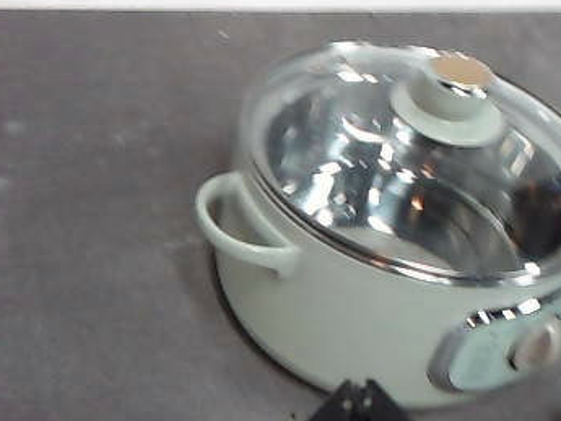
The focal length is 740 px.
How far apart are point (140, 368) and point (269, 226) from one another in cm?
13.8

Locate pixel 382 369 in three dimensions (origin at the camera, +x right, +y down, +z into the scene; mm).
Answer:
(59, 92, 416)

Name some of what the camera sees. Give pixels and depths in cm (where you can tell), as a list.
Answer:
- pot [378,272]: 37.5 cm
- lid [418,156]

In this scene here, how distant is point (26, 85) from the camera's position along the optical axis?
0.68 m

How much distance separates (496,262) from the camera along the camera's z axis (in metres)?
0.54

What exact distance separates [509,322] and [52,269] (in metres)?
0.31

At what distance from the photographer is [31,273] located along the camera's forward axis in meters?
0.52

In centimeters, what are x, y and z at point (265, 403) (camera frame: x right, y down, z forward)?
(-0.9, 12.2, 46.3)

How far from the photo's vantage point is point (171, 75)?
2.397ft

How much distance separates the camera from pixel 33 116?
64.9cm

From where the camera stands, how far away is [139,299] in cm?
51.3

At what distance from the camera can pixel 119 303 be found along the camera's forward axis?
0.51 metres

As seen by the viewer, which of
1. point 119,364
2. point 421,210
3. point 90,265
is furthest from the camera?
point 421,210

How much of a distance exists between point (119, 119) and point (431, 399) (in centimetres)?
37.8

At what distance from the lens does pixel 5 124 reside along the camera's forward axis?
63.6 cm

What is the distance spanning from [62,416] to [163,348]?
0.07 metres

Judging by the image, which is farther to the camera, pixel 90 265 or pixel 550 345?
pixel 90 265
